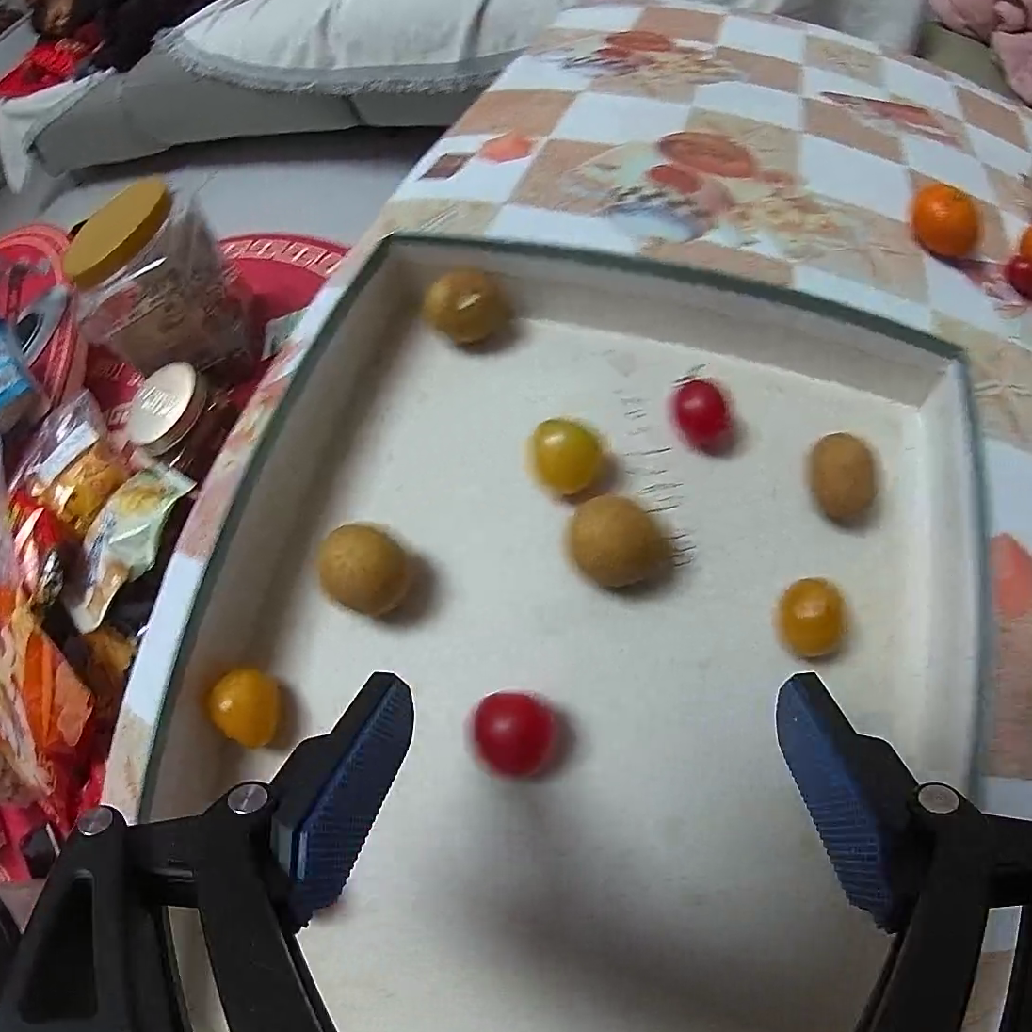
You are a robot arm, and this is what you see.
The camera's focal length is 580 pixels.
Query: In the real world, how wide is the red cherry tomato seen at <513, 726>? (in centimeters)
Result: 2.0 cm
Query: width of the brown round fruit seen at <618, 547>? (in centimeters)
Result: 2.3 cm
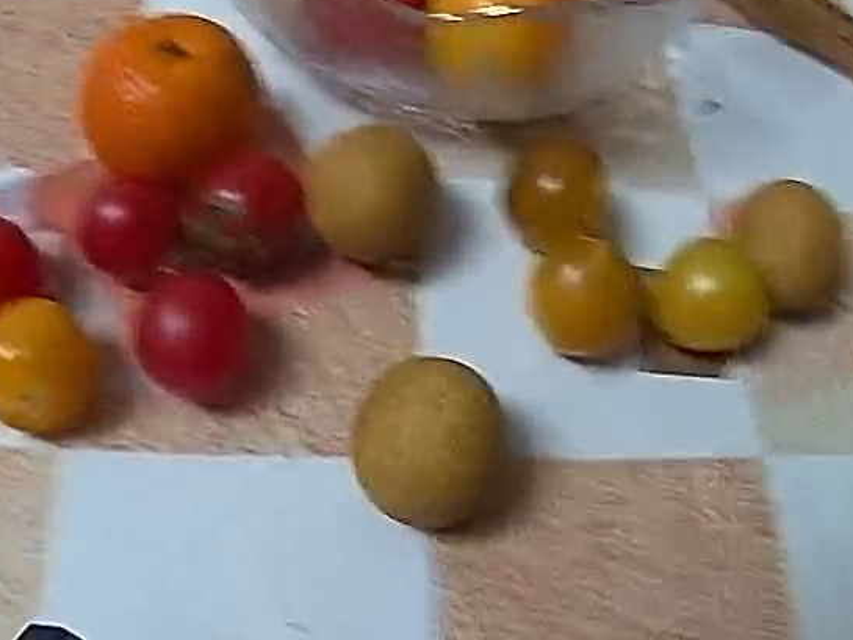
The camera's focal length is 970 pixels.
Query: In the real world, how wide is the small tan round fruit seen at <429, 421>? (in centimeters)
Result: 2.4 cm
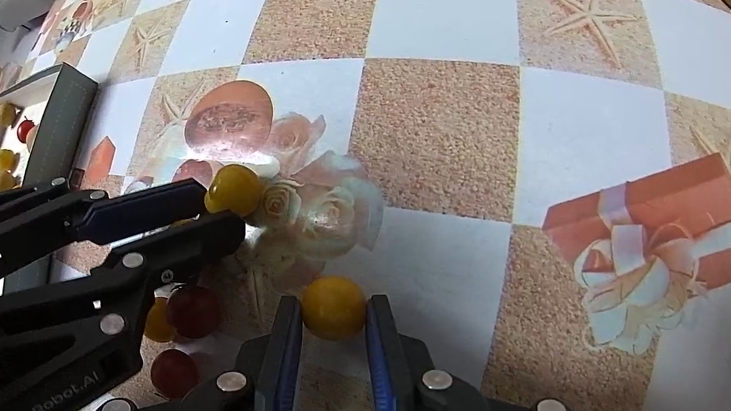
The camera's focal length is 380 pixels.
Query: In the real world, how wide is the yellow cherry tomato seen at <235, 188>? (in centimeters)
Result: 2.0 cm
